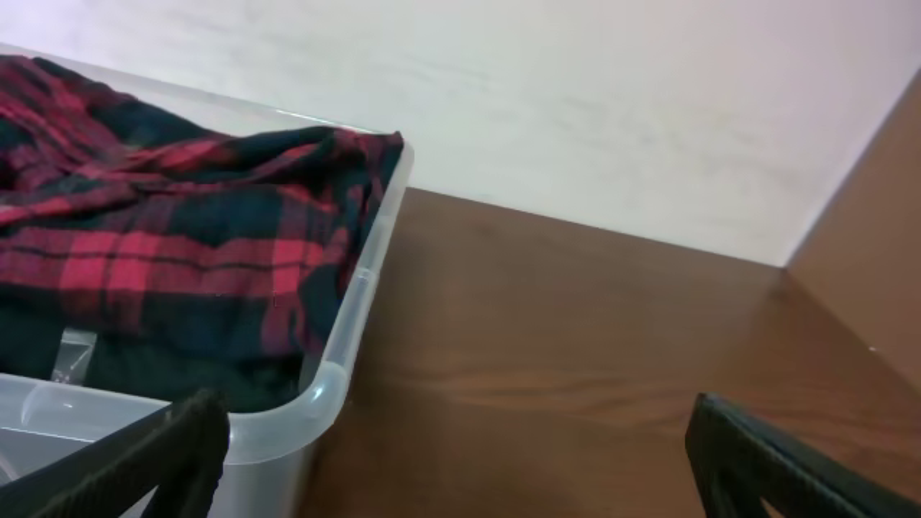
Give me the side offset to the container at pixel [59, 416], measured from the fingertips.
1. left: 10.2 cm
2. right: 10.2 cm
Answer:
1
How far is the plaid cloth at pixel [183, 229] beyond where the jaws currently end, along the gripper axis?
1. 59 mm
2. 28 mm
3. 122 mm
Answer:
3
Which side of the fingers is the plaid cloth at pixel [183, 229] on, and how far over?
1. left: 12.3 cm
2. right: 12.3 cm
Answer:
1
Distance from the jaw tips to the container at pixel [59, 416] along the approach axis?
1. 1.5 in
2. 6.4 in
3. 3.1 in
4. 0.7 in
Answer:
4
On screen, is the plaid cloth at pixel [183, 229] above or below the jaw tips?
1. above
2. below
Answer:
1
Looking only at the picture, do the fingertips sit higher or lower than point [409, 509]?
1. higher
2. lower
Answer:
1
